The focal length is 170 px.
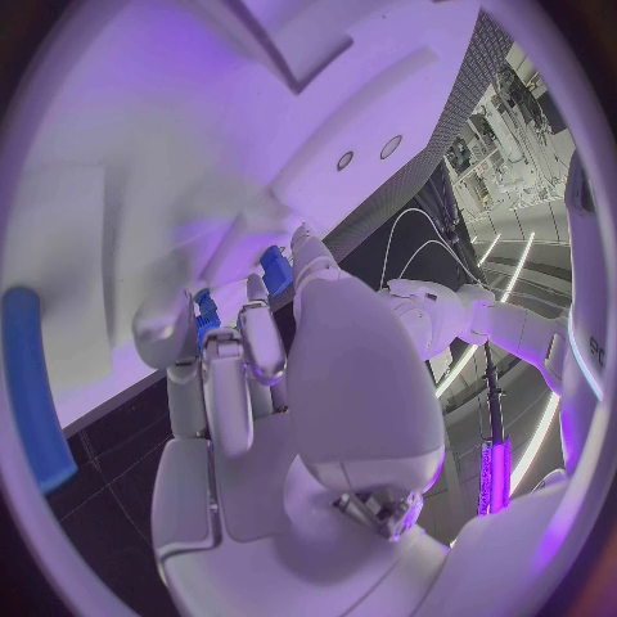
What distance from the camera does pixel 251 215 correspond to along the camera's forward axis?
0.294 feet

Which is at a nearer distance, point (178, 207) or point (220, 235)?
point (178, 207)

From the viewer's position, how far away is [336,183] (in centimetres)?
10.9

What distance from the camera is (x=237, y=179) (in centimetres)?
6.5

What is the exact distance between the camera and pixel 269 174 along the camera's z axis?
0.247 ft

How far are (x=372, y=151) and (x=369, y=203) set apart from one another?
0.16m

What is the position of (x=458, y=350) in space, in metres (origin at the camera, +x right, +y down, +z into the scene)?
(1.152, 0.254, 0.967)

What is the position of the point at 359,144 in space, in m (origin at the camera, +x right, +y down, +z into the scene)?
(0.033, -0.077, 0.082)

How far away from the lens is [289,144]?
0.07 m

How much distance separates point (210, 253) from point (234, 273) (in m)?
0.03

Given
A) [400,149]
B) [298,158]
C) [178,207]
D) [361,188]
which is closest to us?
[178,207]

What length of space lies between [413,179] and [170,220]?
389 millimetres

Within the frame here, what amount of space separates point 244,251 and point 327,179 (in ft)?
0.21

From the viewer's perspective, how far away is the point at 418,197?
1.647 feet

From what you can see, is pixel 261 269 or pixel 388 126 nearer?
pixel 388 126

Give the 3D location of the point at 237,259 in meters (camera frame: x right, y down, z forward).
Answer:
(-0.044, -0.026, 0.108)

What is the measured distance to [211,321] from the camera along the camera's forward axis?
12.5 cm

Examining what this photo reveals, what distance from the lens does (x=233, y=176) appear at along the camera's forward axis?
0.06 metres

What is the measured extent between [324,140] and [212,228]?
6.6 cm

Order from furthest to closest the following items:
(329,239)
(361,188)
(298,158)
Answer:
(329,239)
(361,188)
(298,158)

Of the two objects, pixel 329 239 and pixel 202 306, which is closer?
pixel 202 306

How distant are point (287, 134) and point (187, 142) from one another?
42 mm

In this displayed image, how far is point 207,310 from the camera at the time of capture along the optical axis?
0.12m
